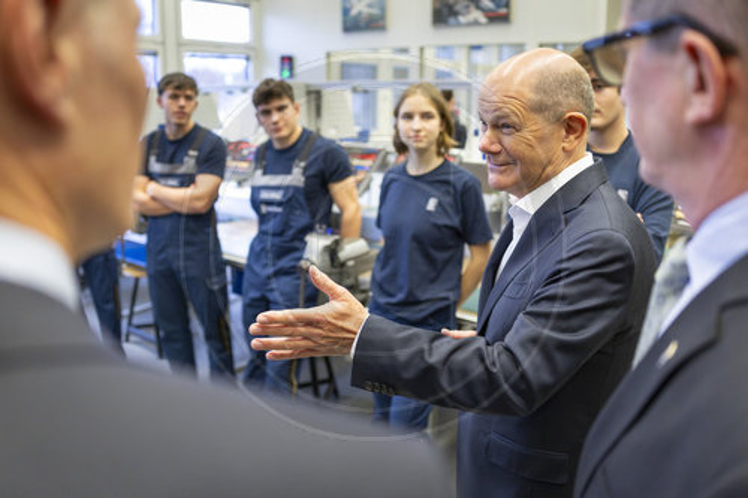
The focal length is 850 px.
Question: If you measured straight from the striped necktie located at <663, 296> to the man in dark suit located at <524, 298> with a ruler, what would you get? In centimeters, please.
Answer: 34 centimeters

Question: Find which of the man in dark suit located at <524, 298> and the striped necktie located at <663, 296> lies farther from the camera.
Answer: the man in dark suit

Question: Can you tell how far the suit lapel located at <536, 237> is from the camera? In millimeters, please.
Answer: 1662 millimeters

